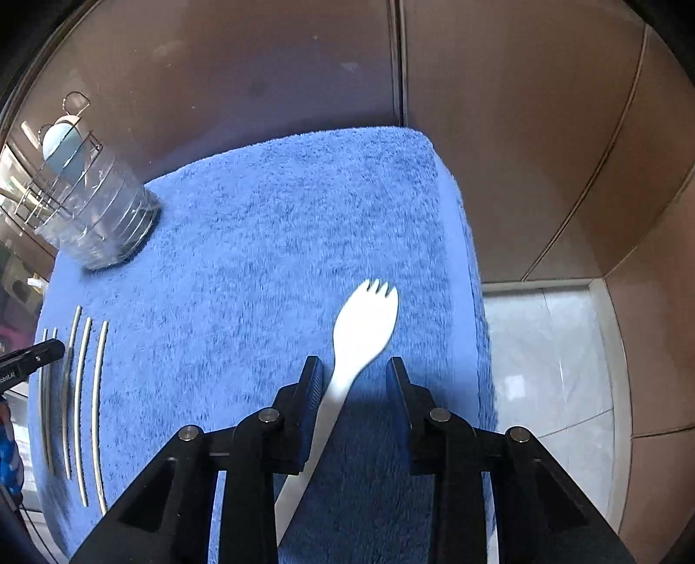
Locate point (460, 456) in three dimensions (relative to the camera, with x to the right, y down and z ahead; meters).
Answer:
(0.027, 0.040, 0.055)

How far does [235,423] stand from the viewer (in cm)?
12.2

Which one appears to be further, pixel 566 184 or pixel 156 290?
pixel 566 184

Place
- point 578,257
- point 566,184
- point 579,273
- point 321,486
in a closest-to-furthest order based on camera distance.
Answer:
point 321,486
point 566,184
point 578,257
point 579,273

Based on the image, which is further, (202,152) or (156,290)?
(202,152)

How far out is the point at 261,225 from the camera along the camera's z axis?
6.84 inches

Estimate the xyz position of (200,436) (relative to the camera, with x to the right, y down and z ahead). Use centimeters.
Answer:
(-4.6, 4.2, 6.3)

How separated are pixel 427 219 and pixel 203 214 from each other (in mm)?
175

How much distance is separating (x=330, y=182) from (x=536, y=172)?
28.0cm

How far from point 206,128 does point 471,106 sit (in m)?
0.272

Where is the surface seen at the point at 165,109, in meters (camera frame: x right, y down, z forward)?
(-0.194, -0.191, 0.172)

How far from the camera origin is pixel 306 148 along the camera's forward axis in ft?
0.669

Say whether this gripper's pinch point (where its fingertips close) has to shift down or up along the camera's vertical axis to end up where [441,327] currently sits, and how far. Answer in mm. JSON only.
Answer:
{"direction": "up", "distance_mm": 21}

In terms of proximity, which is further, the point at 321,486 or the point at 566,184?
the point at 566,184

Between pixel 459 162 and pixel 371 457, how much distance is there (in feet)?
0.998

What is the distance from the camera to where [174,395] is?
0.430 feet

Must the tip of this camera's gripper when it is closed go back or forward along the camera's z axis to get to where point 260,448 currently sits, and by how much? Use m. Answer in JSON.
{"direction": "back", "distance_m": 0.068}

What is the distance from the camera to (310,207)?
174 mm

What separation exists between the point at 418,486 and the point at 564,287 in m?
0.784

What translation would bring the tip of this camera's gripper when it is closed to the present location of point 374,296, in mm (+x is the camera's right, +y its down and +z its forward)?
(9, -36, 10)

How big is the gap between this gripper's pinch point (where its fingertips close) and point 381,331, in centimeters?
2.3

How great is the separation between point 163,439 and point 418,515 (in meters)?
0.153

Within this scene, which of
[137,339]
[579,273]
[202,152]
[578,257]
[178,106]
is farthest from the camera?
[579,273]

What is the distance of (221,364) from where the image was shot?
5.37 inches

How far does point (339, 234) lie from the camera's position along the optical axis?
0.529 ft

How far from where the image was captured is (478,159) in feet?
0.856

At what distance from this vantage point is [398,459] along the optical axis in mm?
106
